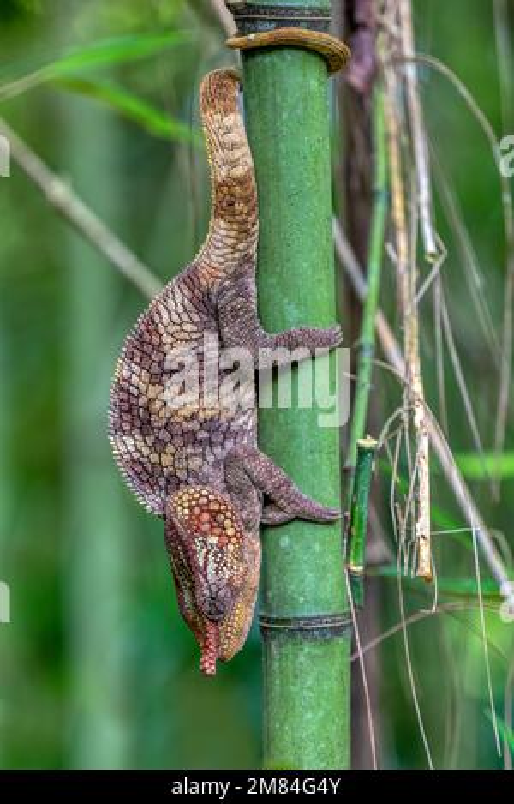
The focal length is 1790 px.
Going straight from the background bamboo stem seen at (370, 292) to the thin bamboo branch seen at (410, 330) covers 2.5cm.
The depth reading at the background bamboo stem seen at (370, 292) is 54.3cm.
